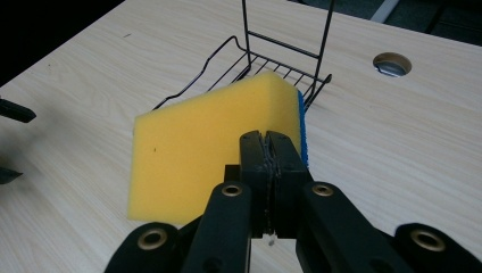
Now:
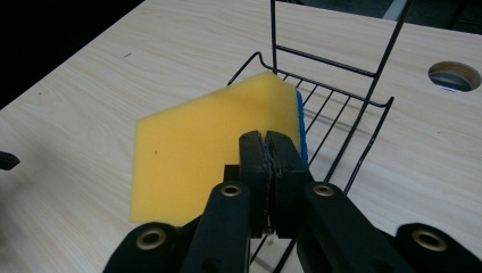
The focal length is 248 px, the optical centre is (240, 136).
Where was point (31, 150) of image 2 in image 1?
[43, 111]
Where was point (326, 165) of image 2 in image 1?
hidden
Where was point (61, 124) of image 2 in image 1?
[69, 91]
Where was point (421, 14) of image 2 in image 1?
[409, 14]
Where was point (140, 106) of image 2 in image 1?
[136, 78]
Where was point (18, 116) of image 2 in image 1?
[31, 83]
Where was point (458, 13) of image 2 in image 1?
[442, 14]
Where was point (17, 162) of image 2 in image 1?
[34, 116]
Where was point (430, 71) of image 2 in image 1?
[376, 59]
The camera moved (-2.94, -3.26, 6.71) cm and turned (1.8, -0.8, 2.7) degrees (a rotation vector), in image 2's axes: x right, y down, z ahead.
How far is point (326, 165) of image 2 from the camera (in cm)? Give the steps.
Same point in image 1: hidden, so can't triangulate
Depth ≈ 24.6 cm
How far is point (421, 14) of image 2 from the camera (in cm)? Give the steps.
Same point in image 1: (409, 14)
Lens distortion: small
With the camera's turn undone = (409, 14) rotated by (-1.8, 0.8, -2.7) degrees = (406, 15)
Disparity in x = 406 - 421 = -15 px
Pixels from centre = 406 - 240 = 166 px
Depth = (focal length * move right - pixels from centre * move ahead) / disparity = (248 * (-2.94) - 166 * 6.71) / (-15) = (-729.12 - 1113.86) / (-15) = -1842.98 / (-15) = 122.9 cm
